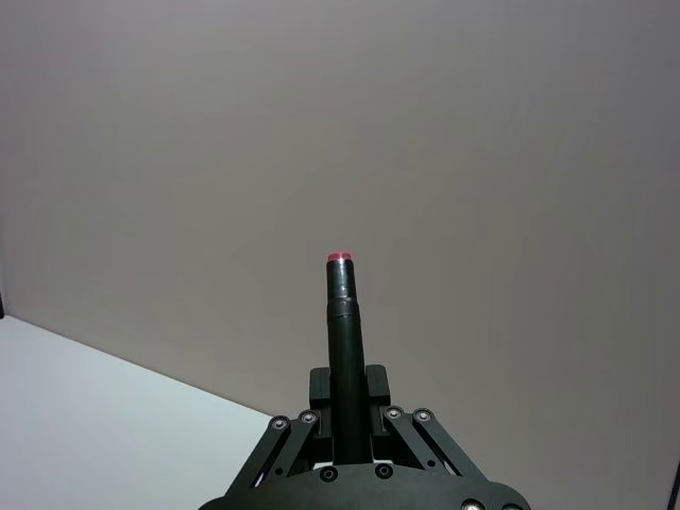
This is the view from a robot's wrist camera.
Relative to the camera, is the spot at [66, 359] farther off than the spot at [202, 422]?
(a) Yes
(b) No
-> a
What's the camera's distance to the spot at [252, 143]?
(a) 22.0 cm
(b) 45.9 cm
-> b
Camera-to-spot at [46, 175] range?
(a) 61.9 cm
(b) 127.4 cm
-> a
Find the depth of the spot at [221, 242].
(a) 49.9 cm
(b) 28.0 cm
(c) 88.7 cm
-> a
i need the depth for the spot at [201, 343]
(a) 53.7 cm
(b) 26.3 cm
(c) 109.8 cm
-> a
